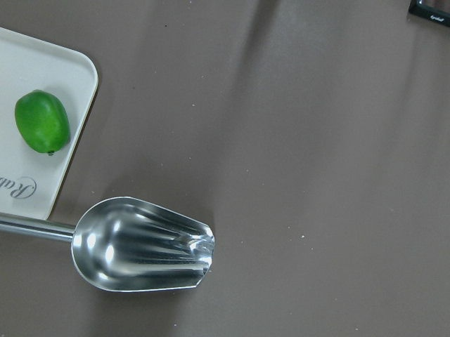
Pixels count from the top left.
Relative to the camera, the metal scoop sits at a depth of 13.7 inches.
